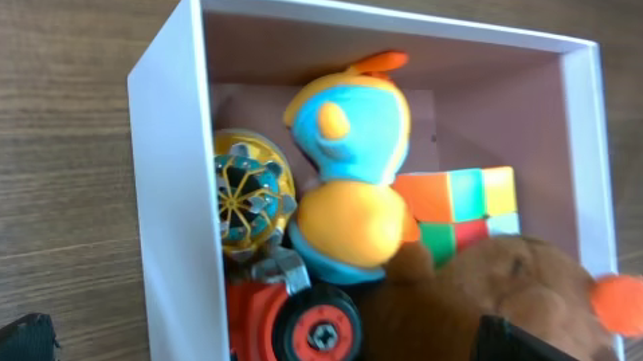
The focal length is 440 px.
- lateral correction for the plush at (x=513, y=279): Right by 94 mm.
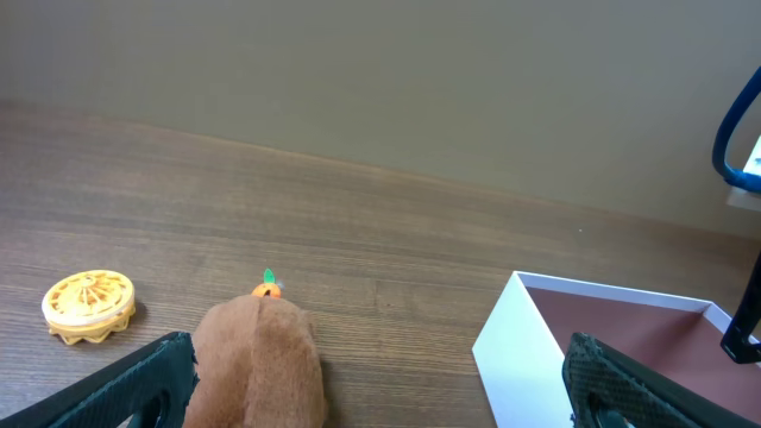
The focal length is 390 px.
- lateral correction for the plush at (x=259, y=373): Left by 59 mm.
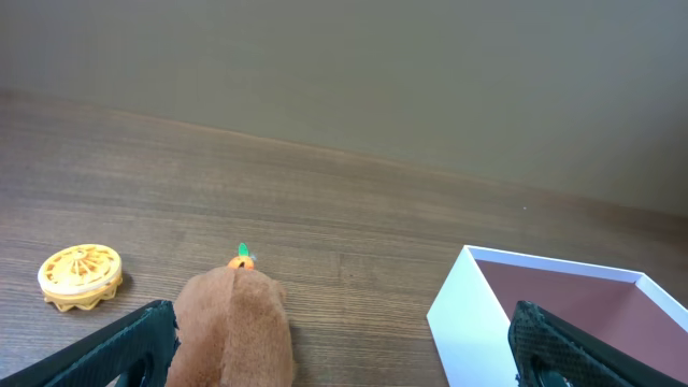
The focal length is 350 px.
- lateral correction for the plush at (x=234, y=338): Left by 59 mm.
